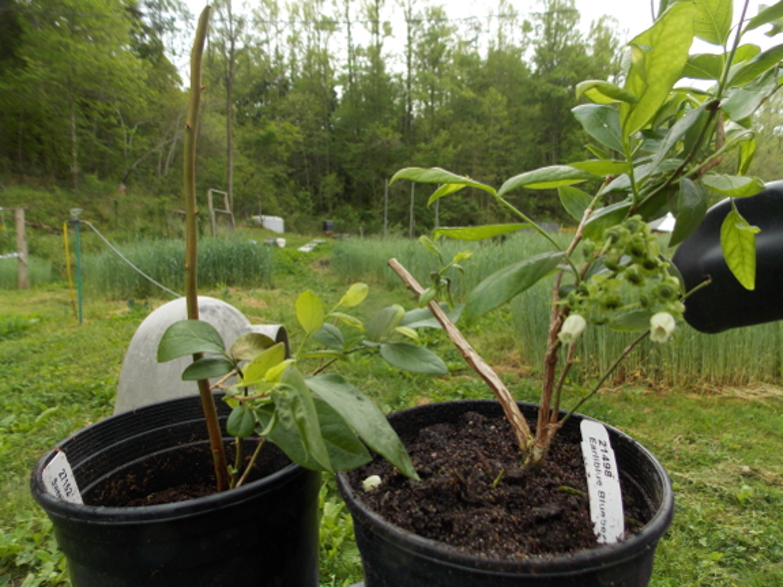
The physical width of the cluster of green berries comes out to fifty-three millimetres.
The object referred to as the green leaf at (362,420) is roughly eighty-four millimetres long.
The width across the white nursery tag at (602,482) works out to twenty-two millimetres.
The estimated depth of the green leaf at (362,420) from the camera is three hundred twenty-four millimetres.
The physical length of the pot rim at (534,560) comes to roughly one hundred eighty-five millimetres.
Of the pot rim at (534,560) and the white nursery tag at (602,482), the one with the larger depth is the white nursery tag.
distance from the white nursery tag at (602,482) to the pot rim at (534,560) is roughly ninety-six millimetres
